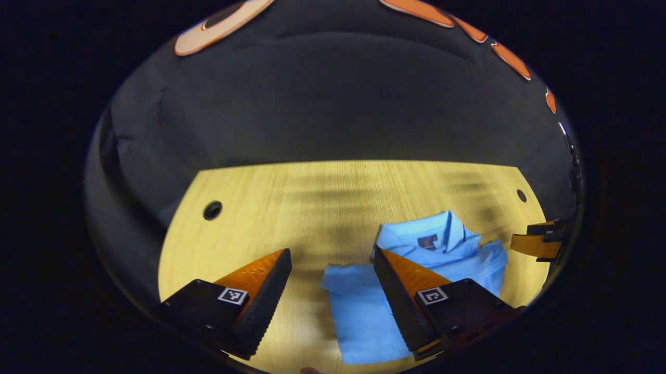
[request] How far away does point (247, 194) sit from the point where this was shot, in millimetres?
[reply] 324 mm
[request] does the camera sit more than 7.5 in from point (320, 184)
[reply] yes
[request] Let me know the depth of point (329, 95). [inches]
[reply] 10 in
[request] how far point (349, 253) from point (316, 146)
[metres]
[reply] 0.25 m
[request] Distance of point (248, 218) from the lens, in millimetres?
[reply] 283 mm
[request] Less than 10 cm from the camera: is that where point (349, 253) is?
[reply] no
